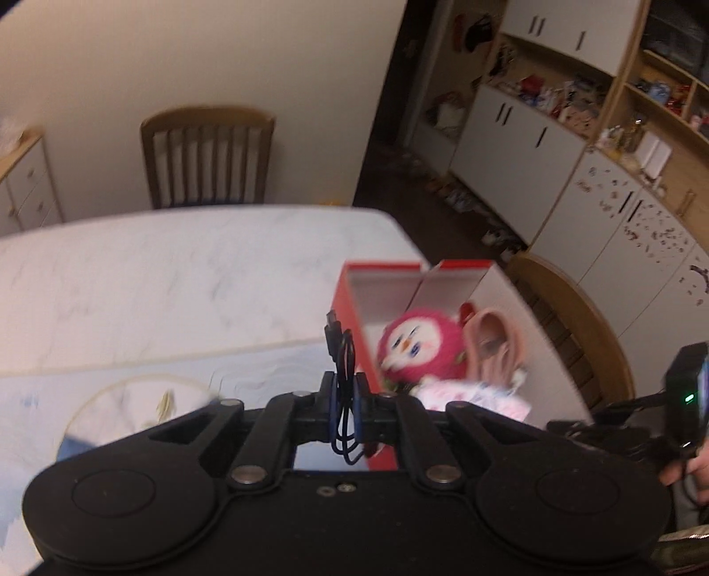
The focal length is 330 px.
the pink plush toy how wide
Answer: 9.4cm
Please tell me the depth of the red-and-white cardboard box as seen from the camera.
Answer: 37.9cm
